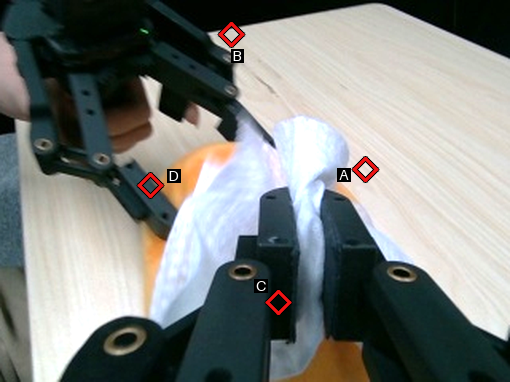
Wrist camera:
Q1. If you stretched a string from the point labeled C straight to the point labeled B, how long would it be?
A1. approx. 51.7 cm

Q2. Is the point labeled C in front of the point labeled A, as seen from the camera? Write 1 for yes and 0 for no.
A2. 1

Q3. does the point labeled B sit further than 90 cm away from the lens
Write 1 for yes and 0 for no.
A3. 0

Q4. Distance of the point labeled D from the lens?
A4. approx. 15.6 cm

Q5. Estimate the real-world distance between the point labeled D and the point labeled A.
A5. approx. 20.7 cm

